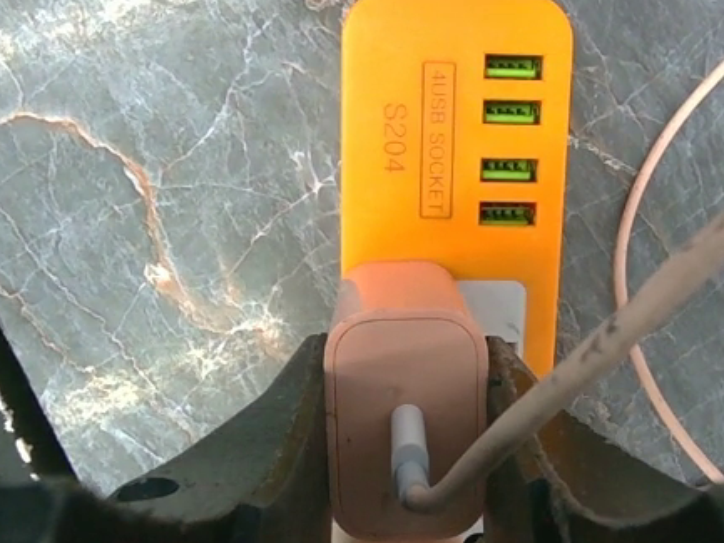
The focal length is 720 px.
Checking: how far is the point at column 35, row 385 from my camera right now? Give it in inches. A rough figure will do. about 8 in
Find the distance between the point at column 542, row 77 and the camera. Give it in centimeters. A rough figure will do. about 15 cm
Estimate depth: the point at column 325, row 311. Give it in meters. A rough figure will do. about 0.19 m
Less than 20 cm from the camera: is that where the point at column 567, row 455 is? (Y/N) Y
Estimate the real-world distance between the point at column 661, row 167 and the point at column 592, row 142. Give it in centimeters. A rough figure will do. about 2 cm
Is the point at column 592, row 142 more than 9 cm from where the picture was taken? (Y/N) Y
